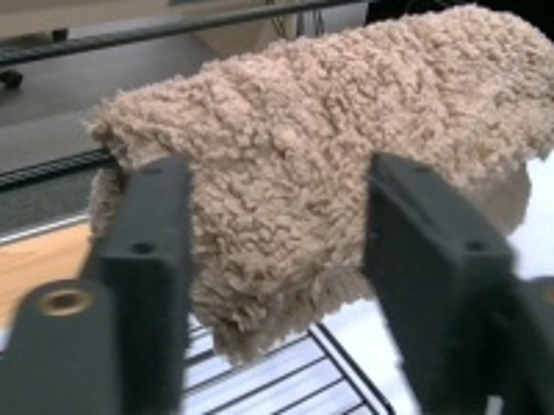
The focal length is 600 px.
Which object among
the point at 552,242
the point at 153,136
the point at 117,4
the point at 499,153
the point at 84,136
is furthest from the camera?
the point at 84,136

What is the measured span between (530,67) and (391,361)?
298 mm

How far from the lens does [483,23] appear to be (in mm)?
169

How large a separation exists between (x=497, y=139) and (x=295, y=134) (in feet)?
0.178

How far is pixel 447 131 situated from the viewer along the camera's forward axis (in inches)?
6.00

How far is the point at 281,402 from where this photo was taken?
38.9cm

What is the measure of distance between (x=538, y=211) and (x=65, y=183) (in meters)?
1.176

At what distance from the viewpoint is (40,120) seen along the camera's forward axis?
1.645 metres

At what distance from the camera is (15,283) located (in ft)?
1.459

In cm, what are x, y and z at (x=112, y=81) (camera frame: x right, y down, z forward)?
(-53.0, -40.4, 186.6)

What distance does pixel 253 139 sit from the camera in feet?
0.450

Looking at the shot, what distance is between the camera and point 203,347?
0.413 metres

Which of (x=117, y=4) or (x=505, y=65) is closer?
(x=505, y=65)

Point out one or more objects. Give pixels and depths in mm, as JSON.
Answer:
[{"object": "tan fluffy towel", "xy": [350, 106], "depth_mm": 147}]

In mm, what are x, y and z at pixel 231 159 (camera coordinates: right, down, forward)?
(-11, -11, 136)

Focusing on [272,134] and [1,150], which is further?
[1,150]

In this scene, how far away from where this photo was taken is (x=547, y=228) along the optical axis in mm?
573
